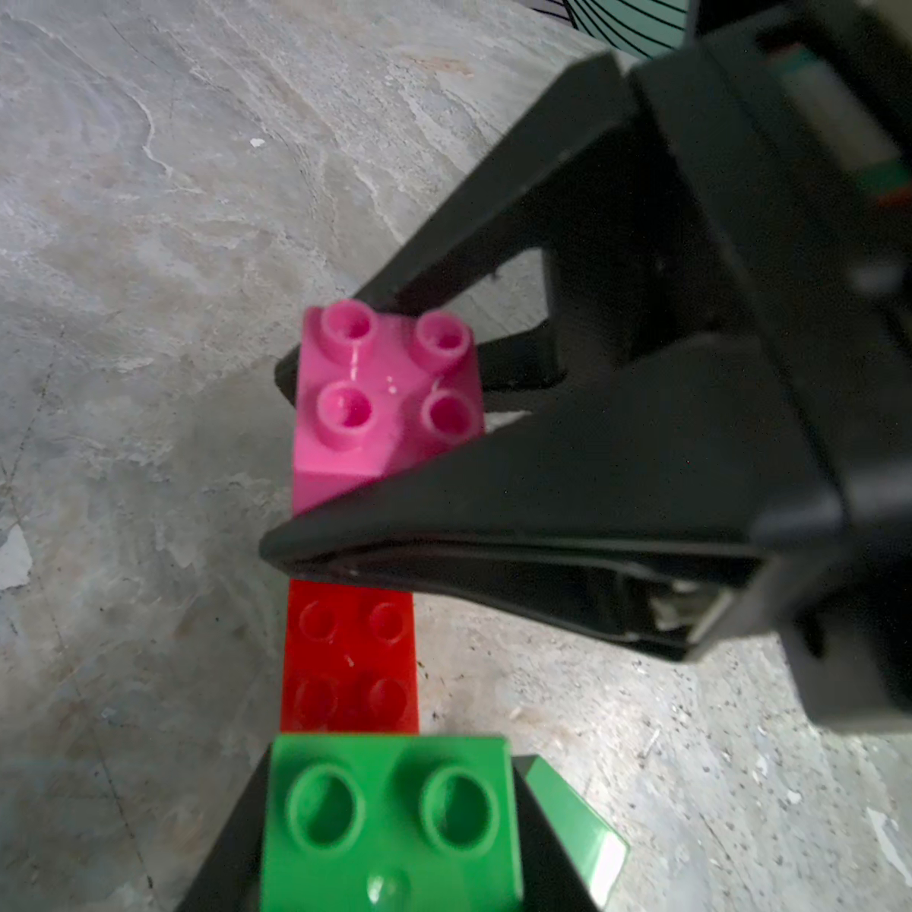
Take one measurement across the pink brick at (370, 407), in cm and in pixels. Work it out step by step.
Physical size ≈ 3.0 cm
Opposite edges: (296, 407), (483, 407)
Size in pixels = 483 - 296 = 187 px
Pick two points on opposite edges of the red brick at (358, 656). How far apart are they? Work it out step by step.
Physical size ≈ 2.7 cm
Opposite edges: (284, 656), (415, 657)
Size in pixels = sqrt((415 - 284)^2 + (657 - 656)^2) = 131 px
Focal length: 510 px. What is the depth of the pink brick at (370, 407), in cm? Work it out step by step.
Depth = focal length * physical size / size in pixels = 510 * 3.0 / 187 = 8.2 cm
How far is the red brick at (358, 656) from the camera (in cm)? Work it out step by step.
Depth = focal length * physical size / size in pixels = 510 * 2.7 / 131 = 10.5 cm
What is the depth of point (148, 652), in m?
0.166
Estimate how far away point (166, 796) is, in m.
0.150
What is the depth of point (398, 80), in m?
0.355
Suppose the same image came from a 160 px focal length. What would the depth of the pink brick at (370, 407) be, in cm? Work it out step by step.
Depth = focal length * physical size / size in pixels = 160 * 3.0 / 187 = 2.6 cm
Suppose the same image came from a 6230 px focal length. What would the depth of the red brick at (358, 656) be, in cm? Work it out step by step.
Depth = focal length * physical size / size in pixels = 6230 * 2.7 / 131 = 128.4 cm
